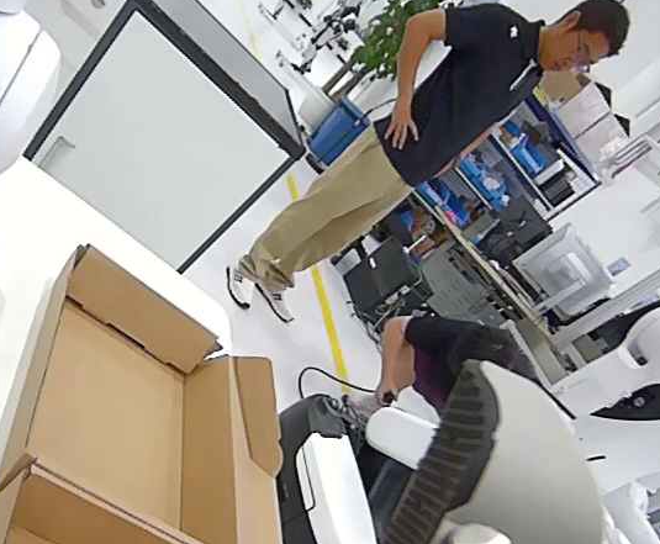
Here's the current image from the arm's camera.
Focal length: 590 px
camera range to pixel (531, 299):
5.02 m
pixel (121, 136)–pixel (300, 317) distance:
2.43 m
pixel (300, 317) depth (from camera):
3.44 m
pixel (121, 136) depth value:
1.06 m
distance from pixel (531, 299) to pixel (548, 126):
1.25 m
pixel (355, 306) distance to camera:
4.32 m
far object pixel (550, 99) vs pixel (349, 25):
Pixel (349, 25)
